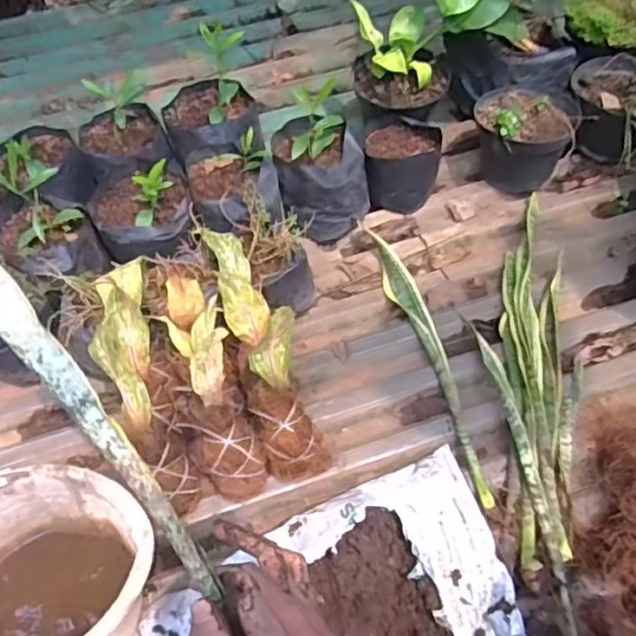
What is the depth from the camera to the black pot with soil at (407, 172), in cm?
113.0
